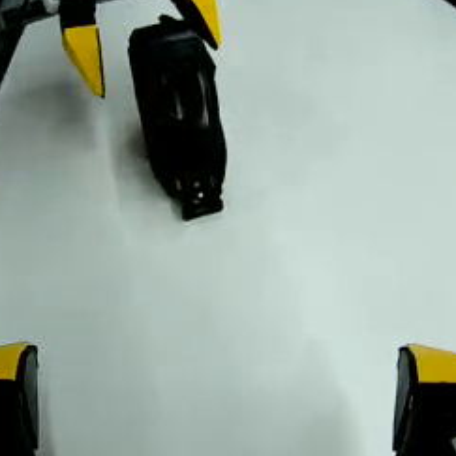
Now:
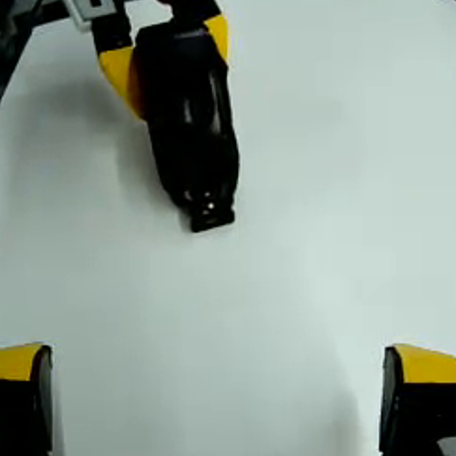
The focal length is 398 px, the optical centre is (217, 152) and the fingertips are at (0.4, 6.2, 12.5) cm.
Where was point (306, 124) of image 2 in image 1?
[292, 119]
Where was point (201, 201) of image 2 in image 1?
[191, 191]
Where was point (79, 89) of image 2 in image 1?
[74, 86]
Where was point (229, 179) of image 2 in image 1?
[218, 170]
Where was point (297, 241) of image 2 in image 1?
[283, 231]
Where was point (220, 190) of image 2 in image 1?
[209, 181]
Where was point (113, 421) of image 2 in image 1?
[105, 416]
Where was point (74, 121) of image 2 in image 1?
[69, 117]
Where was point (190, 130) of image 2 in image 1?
[180, 125]
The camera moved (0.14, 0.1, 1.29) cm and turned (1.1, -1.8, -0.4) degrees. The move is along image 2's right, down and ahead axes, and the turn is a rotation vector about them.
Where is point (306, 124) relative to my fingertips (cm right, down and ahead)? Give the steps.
In image 1: (292, 119)
Lens distortion: small
Without the rotation = (292, 119) rotated by (-1.1, 1.8, 0.4) degrees = (305, 127)
Parallax in y = 127 − 124 = 3 px, too small to triangulate
Estimated depth ≈ 26.9 cm
Right of the camera = (x − centre x) × depth ÷ focal length = (306 − 217) × 26.9 ÷ 398 = 6.0 cm
Down from the camera = (y − centre y) × depth ÷ focal length = (124 − 152) × 26.9 ÷ 398 = -1.9 cm
Offset = (right, down, depth) − fingertips = (6.0, -1.9, 26.9) − (0.4, 6.2, 12.5) = (5.6, -8.1, 14.4) cm
If I closed now, would that point be between the fingertips? no
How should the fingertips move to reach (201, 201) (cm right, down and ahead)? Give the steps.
In image 1: (191, 191)
Lens distortion: small
Without the rotation = (191, 191) rotated by (-1.1, 1.8, 0.4) degrees = (203, 199)
Parallax in x = 203 − 201 = 2 px, too small to triangulate
Estimated depth ≈ 20.7 cm
Right of the camera = (x − centre x) × depth ÷ focal length = (201 − 217) × 20.7 ÷ 398 = -0.8 cm
Down from the camera = (y − centre y) × depth ÷ focal length = (201 − 152) × 20.7 ÷ 398 = 2.5 cm
Offset = (right, down, depth) − fingertips = (-0.8, 2.5, 20.7) − (0.4, 6.2, 12.5) = (-1.2, -3.7, 8.2) cm
If I closed now, would that point be between the fingertips? no
